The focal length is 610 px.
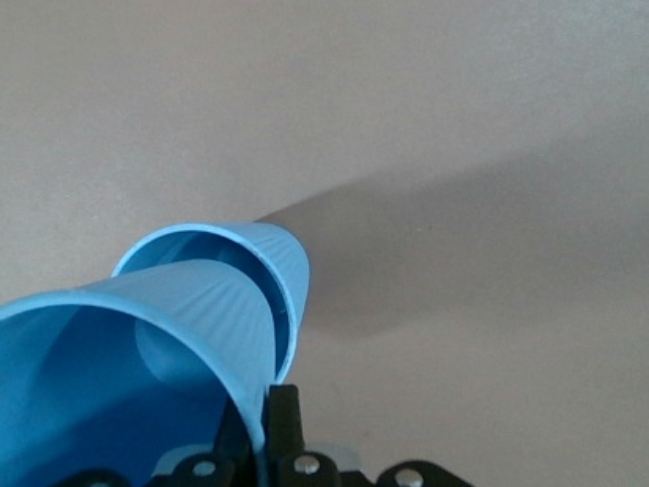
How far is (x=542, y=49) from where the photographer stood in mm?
304

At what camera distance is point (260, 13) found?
32.0cm

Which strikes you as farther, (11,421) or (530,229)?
(530,229)

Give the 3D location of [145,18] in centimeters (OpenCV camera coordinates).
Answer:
(-10.0, -12.6, 32.9)

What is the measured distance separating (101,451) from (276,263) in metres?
0.100

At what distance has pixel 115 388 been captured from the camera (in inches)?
8.36

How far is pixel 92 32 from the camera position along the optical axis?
33.4 cm

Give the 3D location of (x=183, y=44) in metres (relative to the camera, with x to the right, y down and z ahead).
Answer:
(-0.078, -0.110, 0.329)

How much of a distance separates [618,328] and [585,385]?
0.035 m

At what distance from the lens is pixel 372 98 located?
32.0cm

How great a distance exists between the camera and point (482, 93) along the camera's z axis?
12.29 inches

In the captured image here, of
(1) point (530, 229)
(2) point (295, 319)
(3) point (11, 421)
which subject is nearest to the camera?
(3) point (11, 421)

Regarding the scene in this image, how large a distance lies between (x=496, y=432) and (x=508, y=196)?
130mm

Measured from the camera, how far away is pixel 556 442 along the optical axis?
13.34 inches

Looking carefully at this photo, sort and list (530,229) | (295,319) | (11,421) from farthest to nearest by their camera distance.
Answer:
1. (530,229)
2. (295,319)
3. (11,421)

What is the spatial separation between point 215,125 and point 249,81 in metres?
0.031

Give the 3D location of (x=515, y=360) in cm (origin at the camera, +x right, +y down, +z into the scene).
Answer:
(10.2, 6.2, 33.4)

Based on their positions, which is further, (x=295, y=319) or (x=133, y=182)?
(x=133, y=182)

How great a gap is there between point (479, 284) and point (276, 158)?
129 millimetres

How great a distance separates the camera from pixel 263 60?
0.325 metres

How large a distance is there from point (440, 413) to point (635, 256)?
5.21 inches

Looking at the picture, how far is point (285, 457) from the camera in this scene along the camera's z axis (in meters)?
0.124
